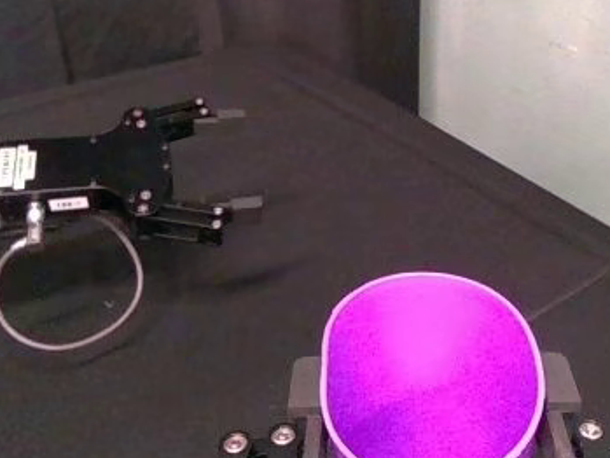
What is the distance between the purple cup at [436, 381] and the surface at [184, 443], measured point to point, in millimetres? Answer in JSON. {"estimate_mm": 252}
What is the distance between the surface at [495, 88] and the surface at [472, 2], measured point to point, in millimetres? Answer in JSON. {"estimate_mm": 132}
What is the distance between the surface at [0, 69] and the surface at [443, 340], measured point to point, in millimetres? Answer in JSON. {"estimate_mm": 732}
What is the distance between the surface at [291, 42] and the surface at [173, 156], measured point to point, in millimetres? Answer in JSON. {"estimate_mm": 322}
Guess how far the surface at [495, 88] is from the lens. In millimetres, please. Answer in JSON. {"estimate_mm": 995}
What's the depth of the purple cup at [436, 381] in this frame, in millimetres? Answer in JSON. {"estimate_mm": 176}
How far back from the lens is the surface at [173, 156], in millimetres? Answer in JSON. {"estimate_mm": 664}
